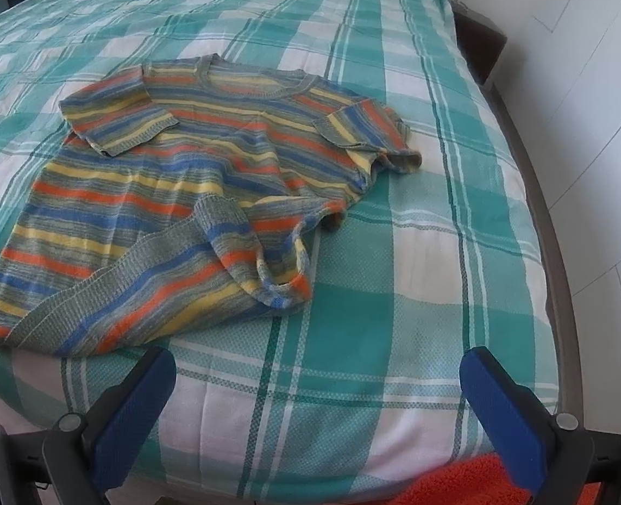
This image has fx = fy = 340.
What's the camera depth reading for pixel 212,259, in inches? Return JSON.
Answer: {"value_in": 10.2}
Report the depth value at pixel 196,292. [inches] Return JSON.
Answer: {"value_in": 9.3}
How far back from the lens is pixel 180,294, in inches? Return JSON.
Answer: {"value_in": 9.0}
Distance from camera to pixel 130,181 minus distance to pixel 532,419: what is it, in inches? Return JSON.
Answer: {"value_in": 8.8}
